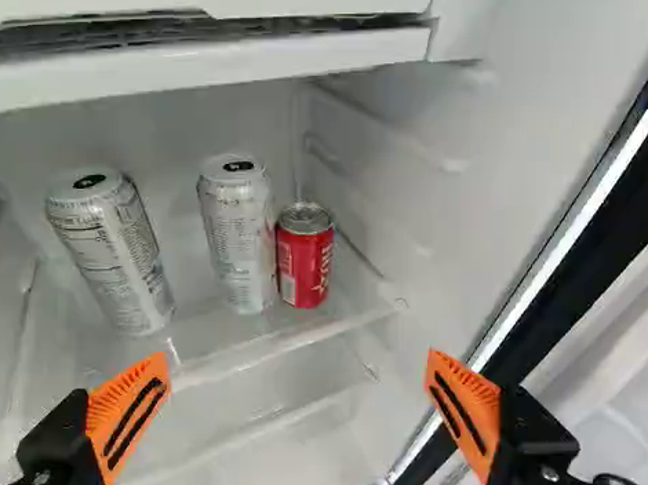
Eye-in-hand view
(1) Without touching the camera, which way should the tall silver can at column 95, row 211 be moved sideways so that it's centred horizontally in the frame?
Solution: Right
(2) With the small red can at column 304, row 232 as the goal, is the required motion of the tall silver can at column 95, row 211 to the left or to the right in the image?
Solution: Right
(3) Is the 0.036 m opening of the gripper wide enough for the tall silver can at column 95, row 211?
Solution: No
